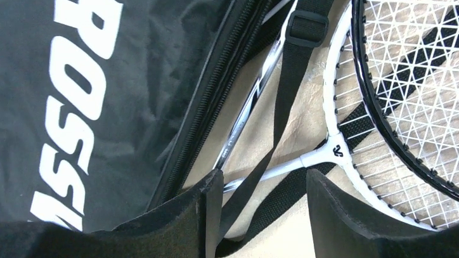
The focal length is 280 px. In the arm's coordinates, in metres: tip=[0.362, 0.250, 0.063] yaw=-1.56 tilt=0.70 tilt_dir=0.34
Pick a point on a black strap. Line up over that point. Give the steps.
Black strap: pixel (308, 21)
Spot straight below the gripper: (284, 151)
Error right in the picture ≈ 0.017 m
Error up in the picture ≈ 0.082 m
Picture right, in the arm's axes = (cos(yaw), sin(yaw)) = (cos(-1.56), sin(-1.56)) = (0.011, -1.000)
Picture up, in the arm's axes = (-sin(yaw), cos(yaw)) = (1.000, 0.011)
Move = error right · picture right + error up · picture up = 0.017 · (0.011, -1.000) + 0.082 · (1.000, 0.011) = (0.082, -0.016) m
Goal = tip + move = (0.362, 0.250) + (0.082, -0.016) = (0.444, 0.234) m
Length of the move = √(0.082² + (-0.016)²) = 0.084 m
Lined up already (within 0.02 m)? 0.084 ≥ 0.02, so no
